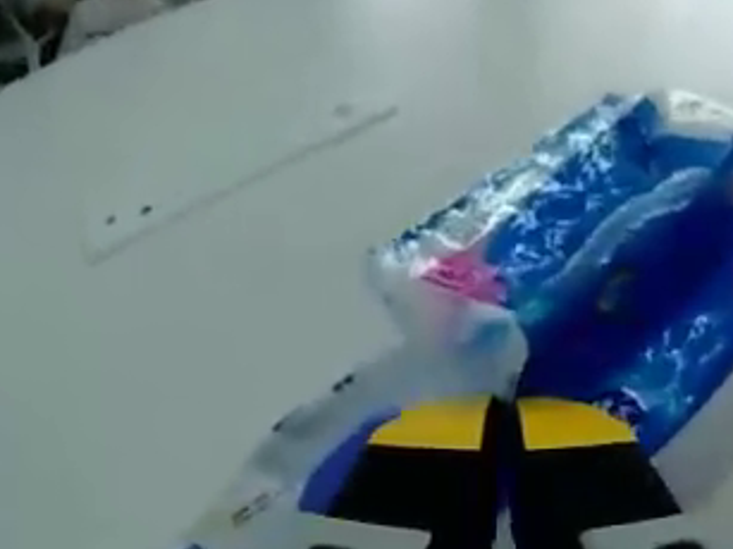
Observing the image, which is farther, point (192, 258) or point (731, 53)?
point (731, 53)

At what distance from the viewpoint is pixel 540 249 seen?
0.138 meters

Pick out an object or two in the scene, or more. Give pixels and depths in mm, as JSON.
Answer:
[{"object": "blue tissue pack", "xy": [619, 258], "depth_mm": 126}]

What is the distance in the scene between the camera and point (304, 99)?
0.474m

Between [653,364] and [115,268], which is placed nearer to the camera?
[653,364]

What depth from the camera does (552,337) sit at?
123 millimetres

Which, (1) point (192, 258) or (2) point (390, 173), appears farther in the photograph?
(2) point (390, 173)

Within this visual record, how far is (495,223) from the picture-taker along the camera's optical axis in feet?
0.492

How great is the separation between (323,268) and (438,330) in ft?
0.630

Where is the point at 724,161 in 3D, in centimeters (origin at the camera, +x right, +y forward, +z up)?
(11.7, 13.3, 3.4)

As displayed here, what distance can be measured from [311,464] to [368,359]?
0.232 feet

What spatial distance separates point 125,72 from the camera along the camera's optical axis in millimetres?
609

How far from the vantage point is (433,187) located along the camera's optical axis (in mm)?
358

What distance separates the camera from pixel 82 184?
0.430 metres

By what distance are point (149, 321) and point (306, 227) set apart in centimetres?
12.7

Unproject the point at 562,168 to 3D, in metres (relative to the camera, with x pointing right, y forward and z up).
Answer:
(0.065, 0.156, 0.035)

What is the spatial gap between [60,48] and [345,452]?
6.454ft

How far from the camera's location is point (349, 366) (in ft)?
0.887
